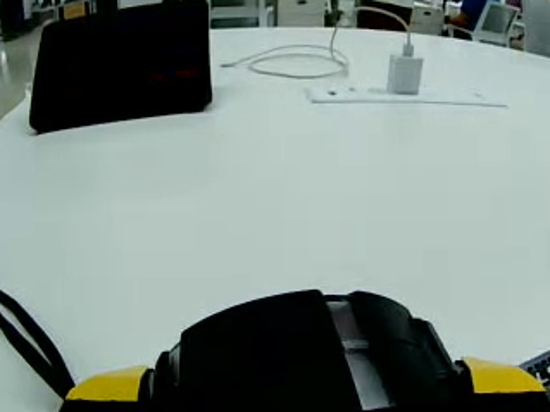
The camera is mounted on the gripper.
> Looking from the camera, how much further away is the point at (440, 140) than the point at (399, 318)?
25.7 cm.
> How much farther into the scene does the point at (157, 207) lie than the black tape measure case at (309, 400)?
18.9 cm.
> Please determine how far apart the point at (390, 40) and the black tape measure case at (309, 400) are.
91.8 cm.
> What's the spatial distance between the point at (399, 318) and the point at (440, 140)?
30.6 cm.
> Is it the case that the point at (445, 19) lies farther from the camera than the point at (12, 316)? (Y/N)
Y.
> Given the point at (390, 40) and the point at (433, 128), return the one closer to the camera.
The point at (433, 128).
